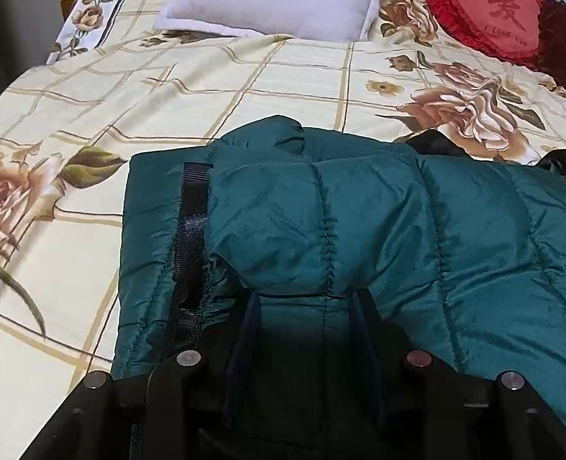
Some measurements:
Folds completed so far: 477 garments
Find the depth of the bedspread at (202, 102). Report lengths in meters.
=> 0.302
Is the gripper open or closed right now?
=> It looks open.
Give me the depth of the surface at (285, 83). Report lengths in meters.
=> 0.332
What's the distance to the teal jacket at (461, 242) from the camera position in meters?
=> 0.114
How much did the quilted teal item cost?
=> The photo doesn't show its price, so I can't tell.
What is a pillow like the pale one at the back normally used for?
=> It is normally used to support the head while resting or sleeping.
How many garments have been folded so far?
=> 477 garments
